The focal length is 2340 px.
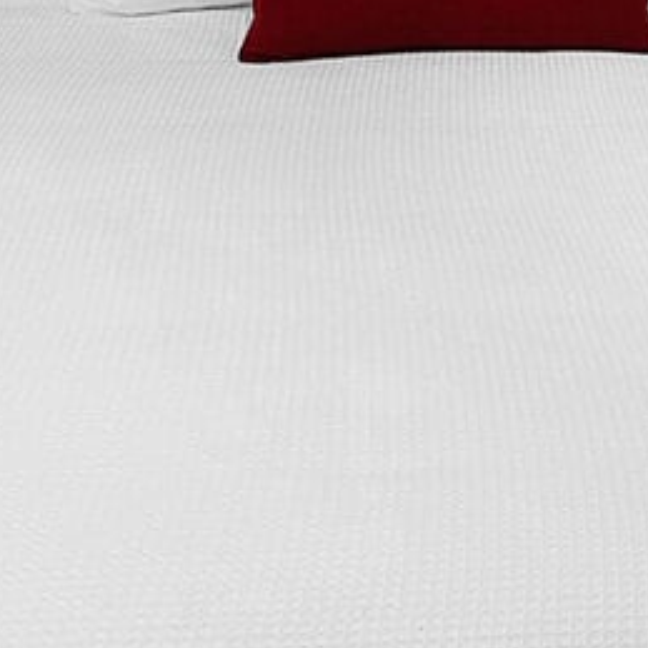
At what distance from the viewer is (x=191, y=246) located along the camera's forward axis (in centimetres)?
231

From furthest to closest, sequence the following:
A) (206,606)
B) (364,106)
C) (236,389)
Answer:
(364,106) → (236,389) → (206,606)

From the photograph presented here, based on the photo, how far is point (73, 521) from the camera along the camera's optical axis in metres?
1.72

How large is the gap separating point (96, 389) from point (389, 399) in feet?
0.80

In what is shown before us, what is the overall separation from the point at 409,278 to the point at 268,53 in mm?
913

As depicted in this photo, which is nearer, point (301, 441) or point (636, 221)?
point (301, 441)

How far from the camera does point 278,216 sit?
7.89 feet

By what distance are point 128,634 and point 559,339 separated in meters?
0.61

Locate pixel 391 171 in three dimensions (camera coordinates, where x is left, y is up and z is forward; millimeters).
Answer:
(-74, 167, 2563)

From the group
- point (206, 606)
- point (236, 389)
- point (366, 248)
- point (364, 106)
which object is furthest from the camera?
point (364, 106)

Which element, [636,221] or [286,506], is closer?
[286,506]

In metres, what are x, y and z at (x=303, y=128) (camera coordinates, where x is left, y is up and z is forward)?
(0.02, 0.23, 2.74)

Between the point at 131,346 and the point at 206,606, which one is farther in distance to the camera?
the point at 131,346

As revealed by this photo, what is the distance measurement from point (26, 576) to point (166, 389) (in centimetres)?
33

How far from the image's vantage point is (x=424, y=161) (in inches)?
102

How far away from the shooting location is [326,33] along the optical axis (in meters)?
3.06

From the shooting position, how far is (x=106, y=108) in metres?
2.82

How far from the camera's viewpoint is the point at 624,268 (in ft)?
7.36

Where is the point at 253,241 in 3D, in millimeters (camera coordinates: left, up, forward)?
(69, 82, 2323)

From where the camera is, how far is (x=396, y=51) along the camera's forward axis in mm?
3093

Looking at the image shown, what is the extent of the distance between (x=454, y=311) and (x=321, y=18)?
3.34 ft

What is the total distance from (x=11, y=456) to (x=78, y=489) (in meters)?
0.09

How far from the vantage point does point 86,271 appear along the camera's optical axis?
2.23m
